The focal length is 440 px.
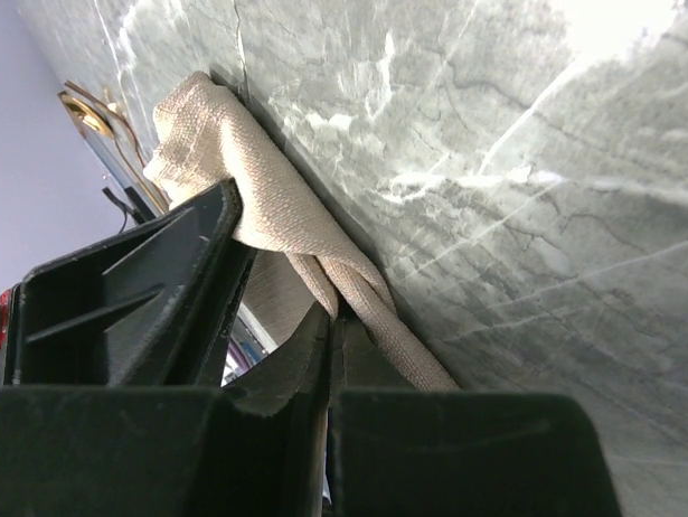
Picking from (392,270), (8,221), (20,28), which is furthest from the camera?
(8,221)

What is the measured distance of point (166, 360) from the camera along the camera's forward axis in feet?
0.376

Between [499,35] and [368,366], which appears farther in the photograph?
[368,366]

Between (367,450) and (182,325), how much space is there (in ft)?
0.320

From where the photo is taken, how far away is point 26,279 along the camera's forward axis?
0.145 meters

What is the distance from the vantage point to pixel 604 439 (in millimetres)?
86

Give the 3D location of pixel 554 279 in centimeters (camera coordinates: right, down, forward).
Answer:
(3.6, 0.3, 7.3)

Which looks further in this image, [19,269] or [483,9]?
[19,269]

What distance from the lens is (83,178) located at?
2.321 feet

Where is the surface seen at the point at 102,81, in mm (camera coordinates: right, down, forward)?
(-169, -124, 307)

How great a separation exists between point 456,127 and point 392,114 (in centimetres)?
1.6

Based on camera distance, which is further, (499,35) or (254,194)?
(254,194)

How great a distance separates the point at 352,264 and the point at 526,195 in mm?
60

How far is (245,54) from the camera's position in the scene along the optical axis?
0.117m

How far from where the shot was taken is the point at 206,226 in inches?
5.03

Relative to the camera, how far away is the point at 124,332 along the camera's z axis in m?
0.131

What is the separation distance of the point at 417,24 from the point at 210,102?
0.270 ft

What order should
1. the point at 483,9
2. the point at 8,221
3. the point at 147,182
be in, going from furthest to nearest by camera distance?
the point at 8,221, the point at 147,182, the point at 483,9

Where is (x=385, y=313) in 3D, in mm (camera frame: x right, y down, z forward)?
(12, 15, 123)

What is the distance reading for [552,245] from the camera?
0.070 m

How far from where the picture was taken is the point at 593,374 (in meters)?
0.078

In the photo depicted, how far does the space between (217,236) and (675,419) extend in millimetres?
110
